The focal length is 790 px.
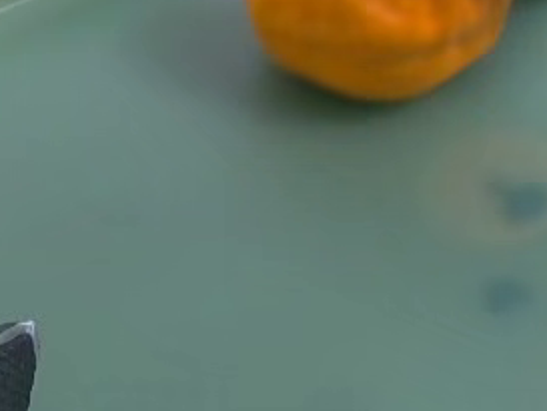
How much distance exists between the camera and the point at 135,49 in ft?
0.758

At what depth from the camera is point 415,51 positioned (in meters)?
0.194

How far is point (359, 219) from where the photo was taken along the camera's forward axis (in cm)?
19.1

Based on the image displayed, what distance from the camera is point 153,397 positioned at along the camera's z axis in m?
0.154

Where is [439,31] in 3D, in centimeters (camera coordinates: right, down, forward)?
(3.9, -4.1, 19.3)

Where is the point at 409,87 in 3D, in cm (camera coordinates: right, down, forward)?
(3.4, -2.9, 20.3)

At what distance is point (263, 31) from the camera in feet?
0.661

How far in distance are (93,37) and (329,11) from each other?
0.080m

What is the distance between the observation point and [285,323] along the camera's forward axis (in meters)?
0.168

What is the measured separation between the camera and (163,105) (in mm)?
215

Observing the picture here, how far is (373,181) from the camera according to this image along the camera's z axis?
19.9cm

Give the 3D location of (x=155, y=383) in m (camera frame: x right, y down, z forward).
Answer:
(-0.024, 0.036, 0.156)

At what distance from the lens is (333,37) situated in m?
0.192
